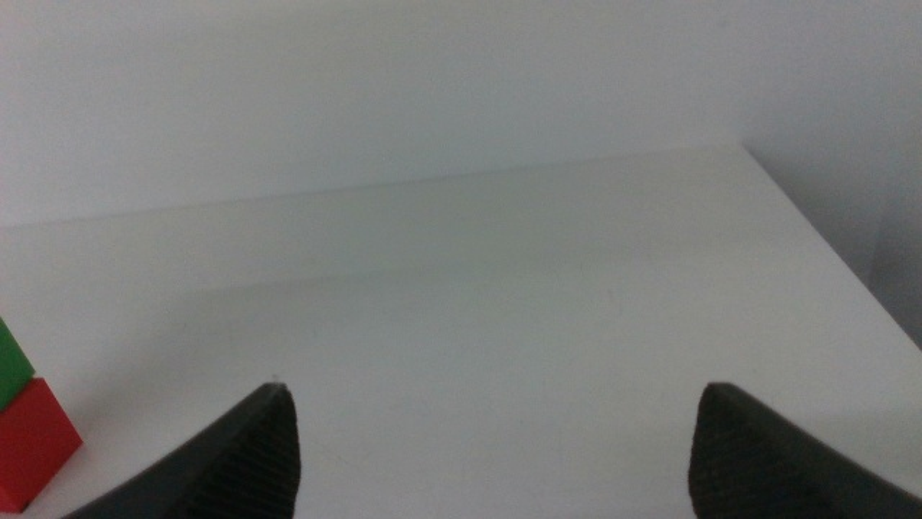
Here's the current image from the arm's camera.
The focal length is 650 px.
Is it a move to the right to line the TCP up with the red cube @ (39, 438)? no
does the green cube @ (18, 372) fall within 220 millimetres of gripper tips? no
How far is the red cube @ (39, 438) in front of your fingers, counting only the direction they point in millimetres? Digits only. 193
